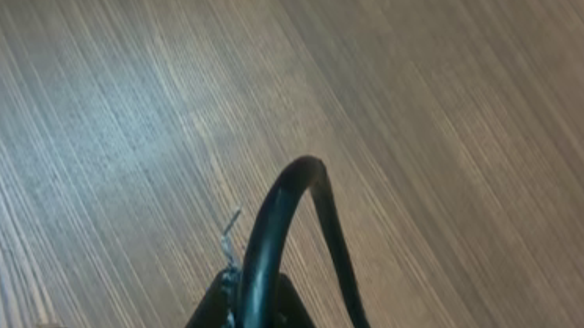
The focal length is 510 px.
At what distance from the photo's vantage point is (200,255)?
13.50 inches

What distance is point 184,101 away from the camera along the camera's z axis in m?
0.359

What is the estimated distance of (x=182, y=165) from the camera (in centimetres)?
35.0

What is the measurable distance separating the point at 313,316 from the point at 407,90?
18.5 cm

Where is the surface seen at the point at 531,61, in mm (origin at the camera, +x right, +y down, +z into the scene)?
(203, -87, 440)

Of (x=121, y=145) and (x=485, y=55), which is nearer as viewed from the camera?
(x=121, y=145)

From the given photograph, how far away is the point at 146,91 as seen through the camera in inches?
13.90

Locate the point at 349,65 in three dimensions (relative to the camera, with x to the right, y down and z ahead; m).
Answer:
(0.044, -0.077, 0.396)

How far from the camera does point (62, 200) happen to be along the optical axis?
1.072 feet

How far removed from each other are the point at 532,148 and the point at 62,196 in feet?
1.181

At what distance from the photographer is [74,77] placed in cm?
34.2

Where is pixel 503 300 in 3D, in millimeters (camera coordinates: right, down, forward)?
(154, 99, 393)

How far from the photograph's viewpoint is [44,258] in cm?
31.8

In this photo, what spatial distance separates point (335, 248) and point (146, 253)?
128 mm

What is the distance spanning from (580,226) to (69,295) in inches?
15.04

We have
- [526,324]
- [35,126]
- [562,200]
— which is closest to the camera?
[35,126]

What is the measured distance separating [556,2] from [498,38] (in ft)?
0.251

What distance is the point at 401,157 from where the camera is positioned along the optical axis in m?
0.393

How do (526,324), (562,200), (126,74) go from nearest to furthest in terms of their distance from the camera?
(126,74)
(526,324)
(562,200)

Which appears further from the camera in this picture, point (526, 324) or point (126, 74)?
point (526, 324)

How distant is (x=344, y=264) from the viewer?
365 mm

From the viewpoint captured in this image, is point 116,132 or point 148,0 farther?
point 148,0

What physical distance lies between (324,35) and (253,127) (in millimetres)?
96
